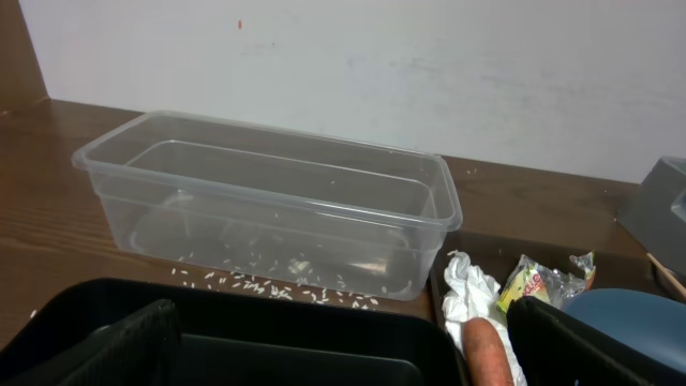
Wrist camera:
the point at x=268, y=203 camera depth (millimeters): 262
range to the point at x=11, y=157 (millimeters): 443
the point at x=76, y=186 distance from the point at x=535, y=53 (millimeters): 653
